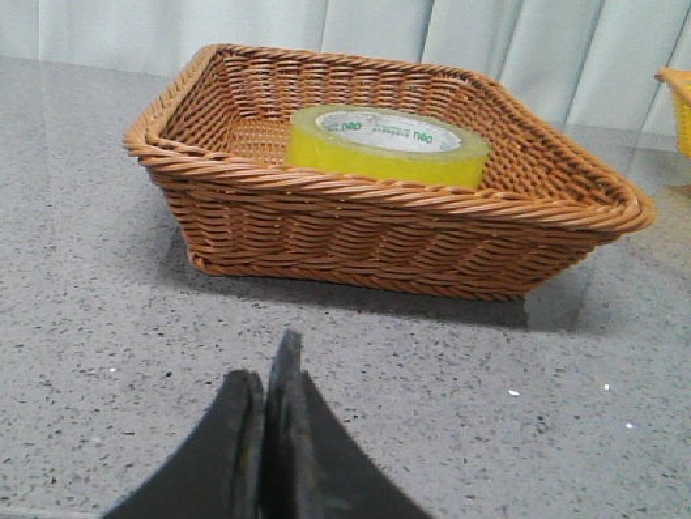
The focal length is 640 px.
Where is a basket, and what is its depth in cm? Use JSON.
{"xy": [254, 215], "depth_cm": 28.2}
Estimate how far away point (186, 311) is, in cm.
28.6
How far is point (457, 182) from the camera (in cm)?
32.2
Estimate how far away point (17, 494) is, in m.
0.19
